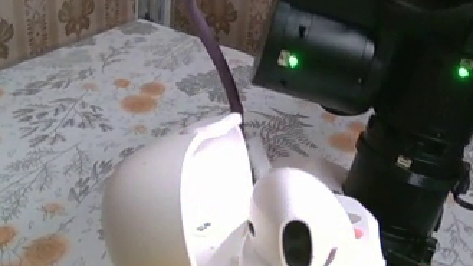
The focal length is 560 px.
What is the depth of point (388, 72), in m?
0.28
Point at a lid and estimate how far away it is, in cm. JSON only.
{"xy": [178, 197], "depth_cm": 6.6}
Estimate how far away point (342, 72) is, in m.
0.27
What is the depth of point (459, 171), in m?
0.30
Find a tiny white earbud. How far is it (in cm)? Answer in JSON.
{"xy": [299, 225], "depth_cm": 6.8}
